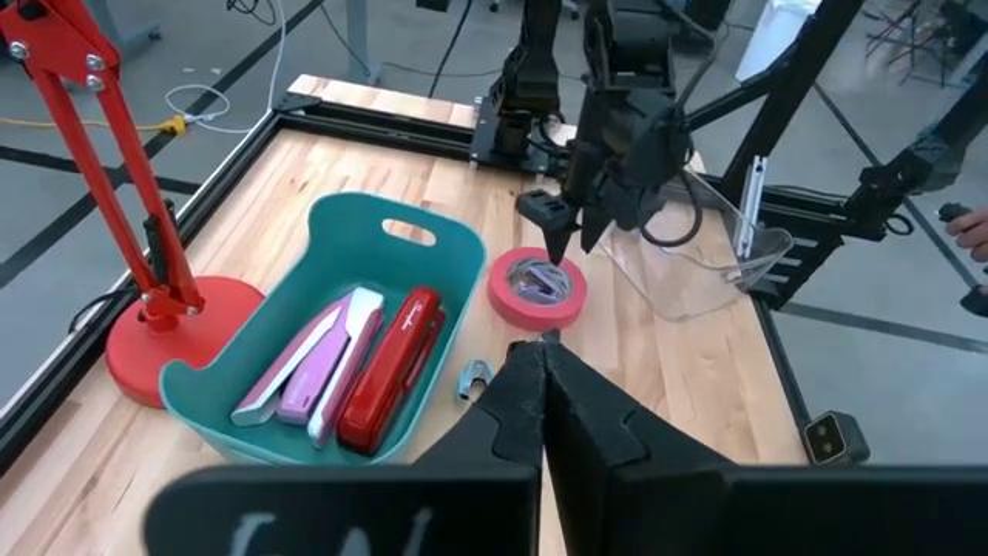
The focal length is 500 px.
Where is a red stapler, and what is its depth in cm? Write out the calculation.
Location: (386, 383)
Edges: (349, 448), (436, 292)
Apparent size = √((436 - 349)² + (448 - 292)²) = 179 px
Physical size ≈ 16.8 cm
Distance from the camera = focal length × physical size / apparent size = 500 × 16.8 / 179 = 46.9 cm
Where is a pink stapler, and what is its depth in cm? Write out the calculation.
Location: (317, 362)
Edges: (280, 418), (379, 295)
Apparent size = √((379 - 280)² + (418 - 295)²) = 158 px
Physical size ≈ 15.3 cm
Distance from the camera = focal length × physical size / apparent size = 500 × 15.3 / 158 = 48.4 cm
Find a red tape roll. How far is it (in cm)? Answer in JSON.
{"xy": [536, 317], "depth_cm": 56.8}
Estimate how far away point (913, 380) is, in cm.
183.0
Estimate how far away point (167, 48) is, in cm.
261.2
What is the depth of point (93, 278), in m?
1.554
